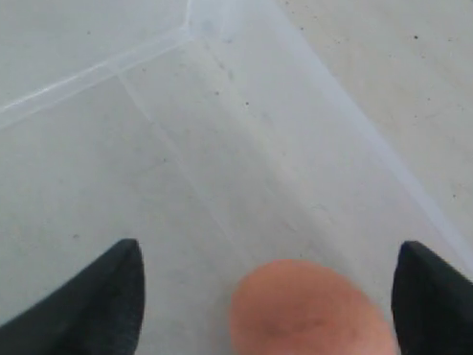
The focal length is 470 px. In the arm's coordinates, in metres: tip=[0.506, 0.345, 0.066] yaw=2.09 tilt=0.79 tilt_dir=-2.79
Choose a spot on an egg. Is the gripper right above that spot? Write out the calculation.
Egg: pixel (312, 328)
Going straight down, the gripper lands at: (256, 286)
Error right in the picture ~ 0.015 m
Error up in the picture ~ -0.012 m
Picture right, in the arm's axes = (cos(yaw), sin(yaw)) = (cos(2.09), sin(2.09)) = (-0.496, 0.868)
Picture up, in the arm's axes = (-sin(yaw), cos(yaw)) = (-0.868, -0.496)
Move = error right * picture right + error up * picture up = 0.015 * (-0.496, 0.868) + (-0.012) * (-0.868, -0.496) = (0.003, 0.019) m
Goal = tip + move = (0.506, 0.345) + (0.003, 0.019) = (0.509, 0.364) m
Distance to move = sqrt(0.003**2 + 0.019**2) = 0.019 m
Lined up (within 0.02 m)? 0.019 < 0.02, so yes
